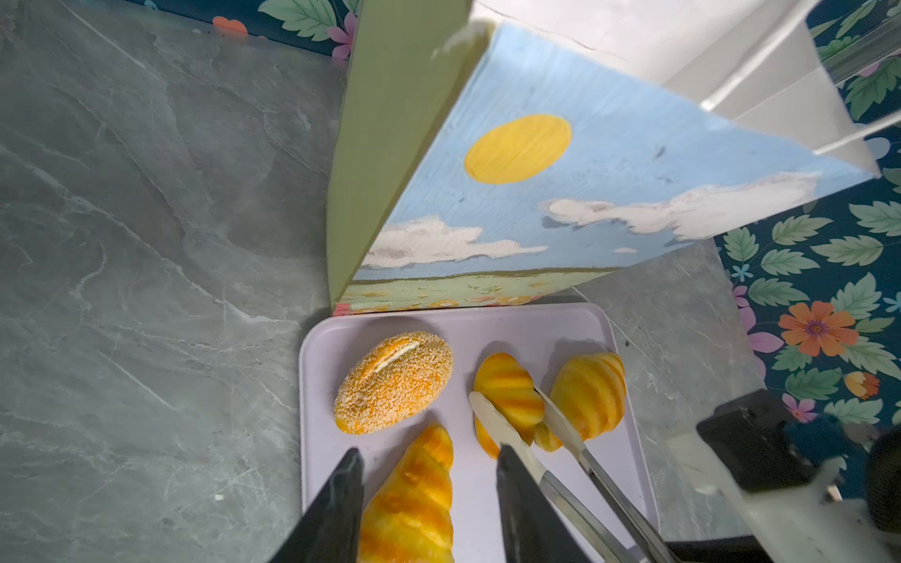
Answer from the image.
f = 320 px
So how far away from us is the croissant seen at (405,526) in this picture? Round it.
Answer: 23 centimetres
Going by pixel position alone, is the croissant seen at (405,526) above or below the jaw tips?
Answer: Below
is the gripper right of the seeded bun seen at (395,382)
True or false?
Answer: True
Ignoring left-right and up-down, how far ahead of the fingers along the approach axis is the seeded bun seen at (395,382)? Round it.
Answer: 13 centimetres
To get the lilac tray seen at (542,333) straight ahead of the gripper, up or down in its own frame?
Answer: Down
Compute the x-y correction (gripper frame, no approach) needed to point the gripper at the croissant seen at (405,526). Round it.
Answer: Left by 2 centimetres; down by 17 centimetres
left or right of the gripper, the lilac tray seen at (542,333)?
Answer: Right
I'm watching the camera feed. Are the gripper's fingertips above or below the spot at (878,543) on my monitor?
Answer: Above
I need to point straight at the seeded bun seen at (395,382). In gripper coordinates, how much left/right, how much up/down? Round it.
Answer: Left by 3 centimetres; down by 9 centimetres
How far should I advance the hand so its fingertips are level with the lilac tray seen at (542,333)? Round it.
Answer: 25 centimetres
